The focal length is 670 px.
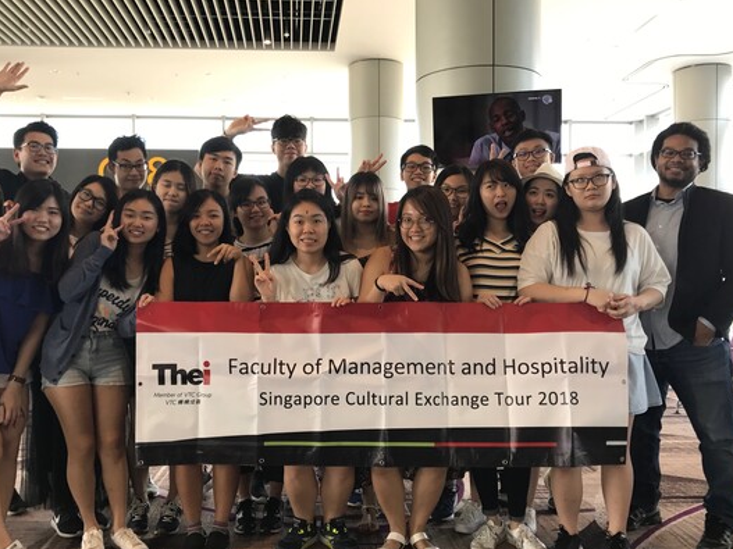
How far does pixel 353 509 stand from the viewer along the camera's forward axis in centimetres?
377

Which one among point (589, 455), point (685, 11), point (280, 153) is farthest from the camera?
point (685, 11)

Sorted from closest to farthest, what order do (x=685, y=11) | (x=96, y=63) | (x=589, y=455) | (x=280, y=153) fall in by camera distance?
1. (x=589, y=455)
2. (x=280, y=153)
3. (x=685, y=11)
4. (x=96, y=63)

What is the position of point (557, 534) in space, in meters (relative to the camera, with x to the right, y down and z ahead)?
(0.95, 1.29, 3.34)

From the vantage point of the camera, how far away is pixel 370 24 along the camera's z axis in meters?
11.9

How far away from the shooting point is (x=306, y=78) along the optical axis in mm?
15143

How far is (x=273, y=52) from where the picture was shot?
1315cm

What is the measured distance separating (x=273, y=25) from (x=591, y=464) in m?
10.7

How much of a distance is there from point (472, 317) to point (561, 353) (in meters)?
0.43

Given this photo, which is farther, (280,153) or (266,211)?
(280,153)

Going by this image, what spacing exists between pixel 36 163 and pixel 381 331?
2.16 m

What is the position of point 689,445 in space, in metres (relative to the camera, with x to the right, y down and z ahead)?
(2.53, 1.34, 5.34)

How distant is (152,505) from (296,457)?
1.32 meters

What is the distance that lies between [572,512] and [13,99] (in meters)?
17.5

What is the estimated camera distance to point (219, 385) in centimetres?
298

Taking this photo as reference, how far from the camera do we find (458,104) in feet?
15.5

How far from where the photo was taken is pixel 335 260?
125 inches

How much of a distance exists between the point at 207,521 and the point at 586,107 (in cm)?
1722

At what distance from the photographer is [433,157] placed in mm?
4472

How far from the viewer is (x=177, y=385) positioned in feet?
9.74

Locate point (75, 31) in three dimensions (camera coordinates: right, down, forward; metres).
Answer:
(-5.14, -4.31, 11.68)

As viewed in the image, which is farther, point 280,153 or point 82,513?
point 280,153

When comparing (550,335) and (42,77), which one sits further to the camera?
(42,77)
